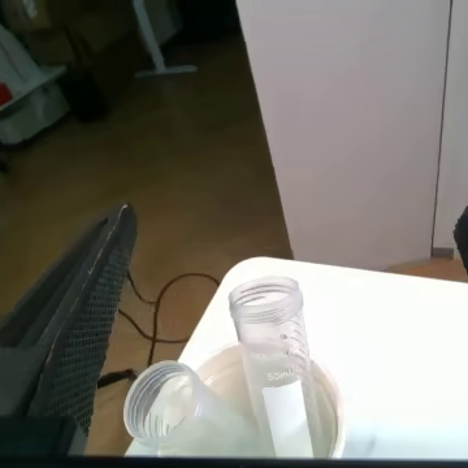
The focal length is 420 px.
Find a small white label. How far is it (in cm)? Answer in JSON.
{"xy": [285, 407], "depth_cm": 16.4}
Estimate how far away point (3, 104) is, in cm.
274.7
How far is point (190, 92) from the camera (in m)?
2.705
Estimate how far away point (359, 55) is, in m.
0.845
